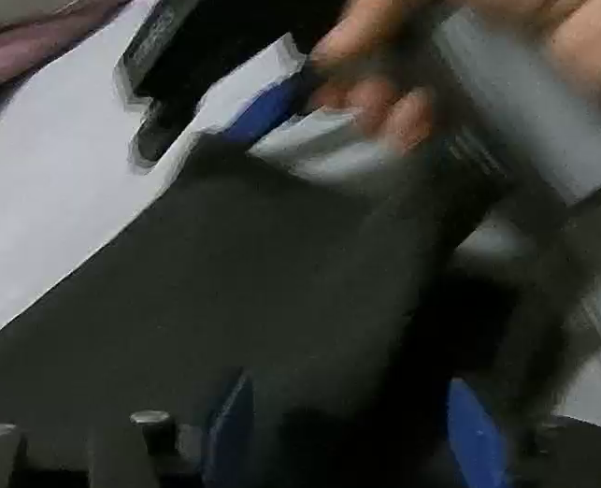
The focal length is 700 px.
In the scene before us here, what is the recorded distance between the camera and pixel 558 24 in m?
0.17

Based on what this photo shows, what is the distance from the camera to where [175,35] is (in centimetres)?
22.2

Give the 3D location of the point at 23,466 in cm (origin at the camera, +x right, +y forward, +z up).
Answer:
(-3.9, 8.9, -3.1)

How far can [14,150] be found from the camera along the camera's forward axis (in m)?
0.56

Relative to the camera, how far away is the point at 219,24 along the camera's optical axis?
22.0cm

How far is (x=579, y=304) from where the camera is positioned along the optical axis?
0.22 m

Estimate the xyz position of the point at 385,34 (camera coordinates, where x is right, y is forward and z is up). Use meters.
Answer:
(0.024, 0.193, 0.060)

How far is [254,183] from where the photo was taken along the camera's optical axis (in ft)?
1.05

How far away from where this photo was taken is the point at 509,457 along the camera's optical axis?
9.4 centimetres

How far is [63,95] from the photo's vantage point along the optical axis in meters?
0.60

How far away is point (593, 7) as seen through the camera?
0.16 metres
